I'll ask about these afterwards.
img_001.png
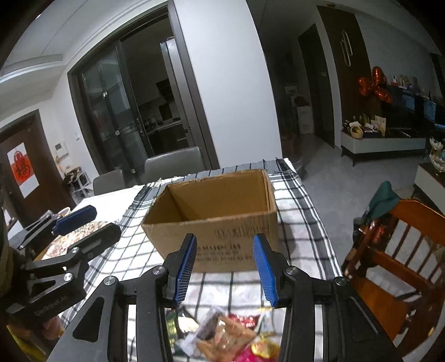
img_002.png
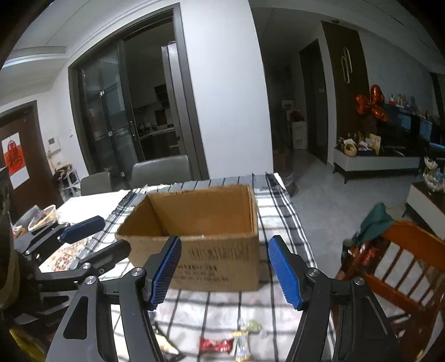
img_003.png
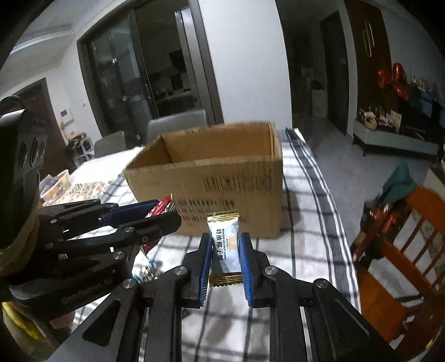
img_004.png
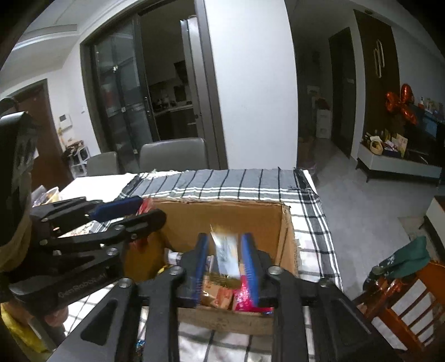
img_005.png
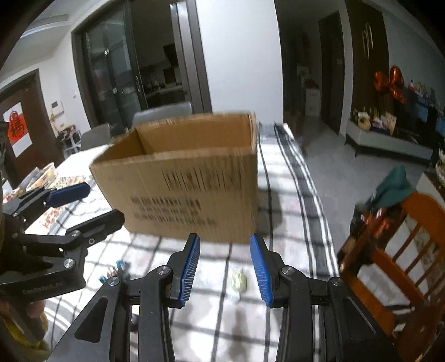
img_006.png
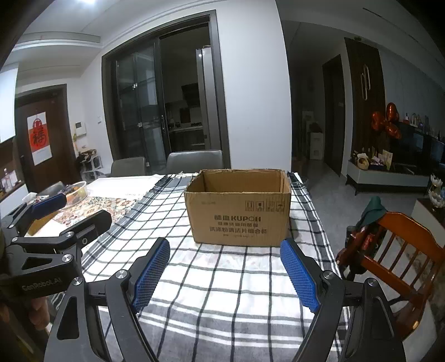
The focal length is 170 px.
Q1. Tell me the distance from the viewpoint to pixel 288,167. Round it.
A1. About 1.6 m

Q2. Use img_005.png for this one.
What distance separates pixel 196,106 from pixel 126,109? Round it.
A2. About 0.8 m

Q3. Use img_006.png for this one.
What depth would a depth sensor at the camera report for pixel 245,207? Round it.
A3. About 0.4 m

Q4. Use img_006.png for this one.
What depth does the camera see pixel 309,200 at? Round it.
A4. About 0.6 m

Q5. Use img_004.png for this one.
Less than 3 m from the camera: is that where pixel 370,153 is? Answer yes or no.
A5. Yes

